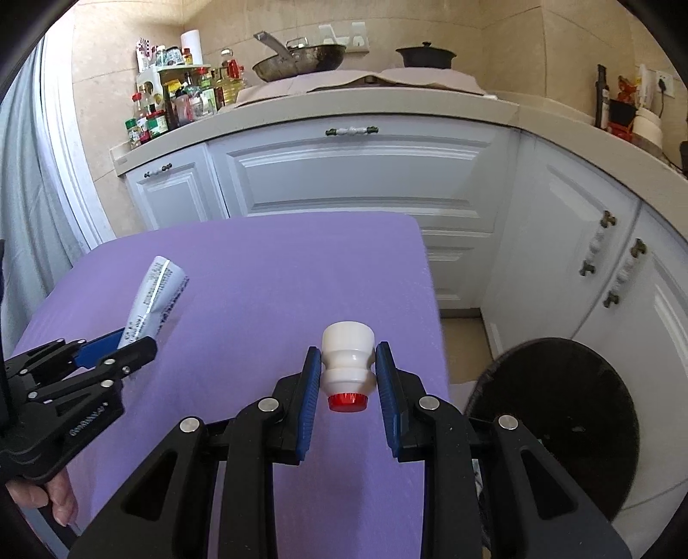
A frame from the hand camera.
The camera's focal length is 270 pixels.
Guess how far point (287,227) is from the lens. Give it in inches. 13.3 inches.
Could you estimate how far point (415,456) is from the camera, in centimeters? Depth: 6.3 centimeters.
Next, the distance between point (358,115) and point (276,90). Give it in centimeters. Roughly 28.4 centimeters in a straight line.
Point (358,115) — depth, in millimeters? I'd estimate 496 millimeters.
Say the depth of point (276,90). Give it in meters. Approximately 0.562 meters.
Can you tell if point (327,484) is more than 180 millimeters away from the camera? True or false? False
